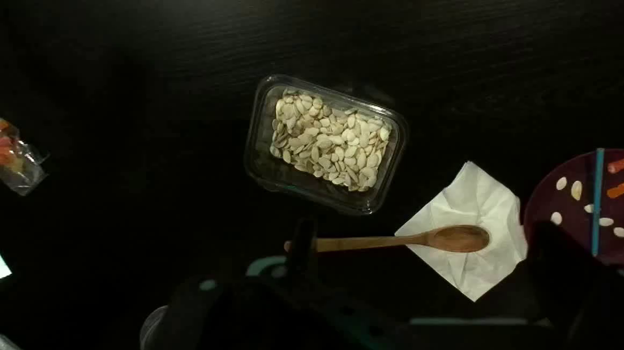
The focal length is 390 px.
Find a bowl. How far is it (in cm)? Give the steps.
Position in the image: (273, 173)
Opposite edges: (250, 124), (395, 169)
Apparent size = √((395 - 250)² + (169 - 124)²) = 152 px
True size ≈ 19.1 cm
Distance = focal length · true size / apparent size = 390 · 19.1 / 152 = 49.0 cm
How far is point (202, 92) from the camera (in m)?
0.533
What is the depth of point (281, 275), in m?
0.115
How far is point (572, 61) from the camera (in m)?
0.451
